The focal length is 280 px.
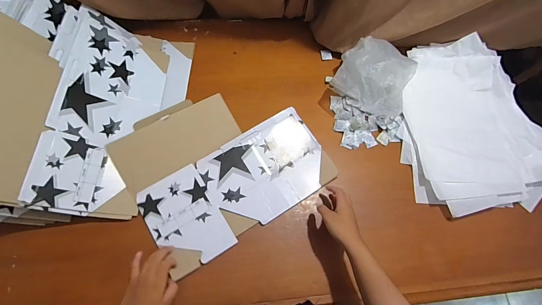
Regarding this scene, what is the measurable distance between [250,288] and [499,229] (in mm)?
569

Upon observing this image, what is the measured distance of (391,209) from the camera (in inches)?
25.34

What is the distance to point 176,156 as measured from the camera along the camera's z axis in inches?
25.68

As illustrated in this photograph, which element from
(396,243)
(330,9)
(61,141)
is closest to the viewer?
(61,141)

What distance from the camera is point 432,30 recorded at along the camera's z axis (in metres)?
0.769

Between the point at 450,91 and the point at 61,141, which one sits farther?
the point at 450,91

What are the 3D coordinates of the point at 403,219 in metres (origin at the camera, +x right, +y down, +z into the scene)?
(0.298, 0.150, 0.632)

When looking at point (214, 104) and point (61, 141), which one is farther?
point (214, 104)

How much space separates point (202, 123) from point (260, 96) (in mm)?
170

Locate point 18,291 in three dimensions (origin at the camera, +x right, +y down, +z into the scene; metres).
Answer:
(-0.481, 0.264, 0.536)

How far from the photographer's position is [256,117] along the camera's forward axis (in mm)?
711

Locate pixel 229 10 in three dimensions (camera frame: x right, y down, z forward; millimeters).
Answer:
(-115, -393, 776)

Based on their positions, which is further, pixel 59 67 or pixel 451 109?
pixel 451 109

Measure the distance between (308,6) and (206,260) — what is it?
654 mm

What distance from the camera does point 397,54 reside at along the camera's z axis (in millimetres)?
656

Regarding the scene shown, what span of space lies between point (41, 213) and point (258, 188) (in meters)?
0.424

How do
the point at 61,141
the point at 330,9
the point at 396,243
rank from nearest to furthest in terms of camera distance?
the point at 61,141
the point at 396,243
the point at 330,9

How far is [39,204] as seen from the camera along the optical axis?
1.668 feet

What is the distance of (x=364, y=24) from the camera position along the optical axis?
2.268 ft

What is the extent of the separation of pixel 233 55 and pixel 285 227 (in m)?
0.479

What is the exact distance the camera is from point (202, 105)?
66.7cm

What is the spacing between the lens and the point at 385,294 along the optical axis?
1.432 feet

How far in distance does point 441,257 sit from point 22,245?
33.93 inches
